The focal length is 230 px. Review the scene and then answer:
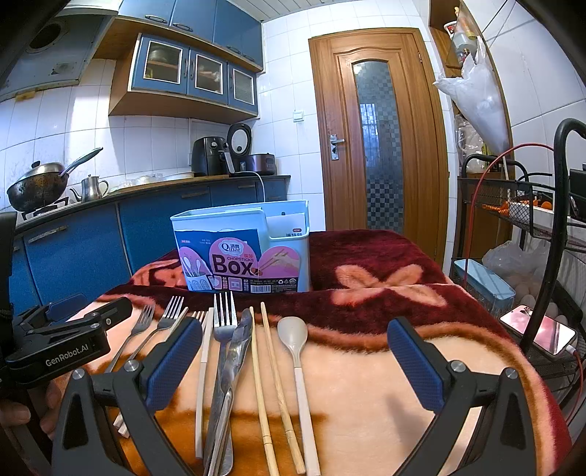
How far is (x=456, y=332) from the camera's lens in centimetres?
16.3

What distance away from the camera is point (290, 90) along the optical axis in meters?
1.378

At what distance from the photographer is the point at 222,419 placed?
0.355 feet

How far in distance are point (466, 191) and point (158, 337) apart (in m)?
0.653

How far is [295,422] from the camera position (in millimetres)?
112

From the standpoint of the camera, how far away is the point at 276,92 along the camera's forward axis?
1425 millimetres

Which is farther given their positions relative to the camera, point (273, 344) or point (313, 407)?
point (273, 344)

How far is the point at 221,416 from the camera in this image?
0.363ft

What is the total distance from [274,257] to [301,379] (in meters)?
0.152

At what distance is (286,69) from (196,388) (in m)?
1.950

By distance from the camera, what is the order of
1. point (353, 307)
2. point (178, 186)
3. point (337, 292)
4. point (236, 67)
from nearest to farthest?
point (353, 307) < point (337, 292) < point (178, 186) < point (236, 67)

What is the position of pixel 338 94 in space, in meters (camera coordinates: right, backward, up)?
(0.305, -1.238, 1.095)

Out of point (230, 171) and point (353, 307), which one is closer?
point (353, 307)

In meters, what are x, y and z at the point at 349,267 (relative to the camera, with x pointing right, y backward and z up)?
(0.087, -0.343, -0.021)

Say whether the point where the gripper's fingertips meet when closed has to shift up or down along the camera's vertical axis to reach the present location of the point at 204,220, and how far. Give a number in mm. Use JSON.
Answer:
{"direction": "up", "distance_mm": 79}

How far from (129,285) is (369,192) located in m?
1.420

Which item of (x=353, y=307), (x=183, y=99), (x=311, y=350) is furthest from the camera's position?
(x=183, y=99)

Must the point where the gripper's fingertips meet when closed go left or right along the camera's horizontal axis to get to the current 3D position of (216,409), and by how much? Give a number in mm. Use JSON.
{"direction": "left", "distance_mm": 52}

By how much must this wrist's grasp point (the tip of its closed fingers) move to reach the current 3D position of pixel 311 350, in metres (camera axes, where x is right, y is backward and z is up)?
(0.014, -0.050, -0.046)

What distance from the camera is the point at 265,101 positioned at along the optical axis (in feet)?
4.866

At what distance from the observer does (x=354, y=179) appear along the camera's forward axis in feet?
4.615

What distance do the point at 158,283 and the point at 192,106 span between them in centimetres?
126.5

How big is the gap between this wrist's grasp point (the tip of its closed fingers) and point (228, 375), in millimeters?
77

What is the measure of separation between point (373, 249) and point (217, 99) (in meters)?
1.375

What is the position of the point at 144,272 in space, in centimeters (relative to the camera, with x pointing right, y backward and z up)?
(-31.0, -39.1, -3.8)

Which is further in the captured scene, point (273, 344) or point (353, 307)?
point (353, 307)

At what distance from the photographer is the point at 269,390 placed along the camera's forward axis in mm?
140
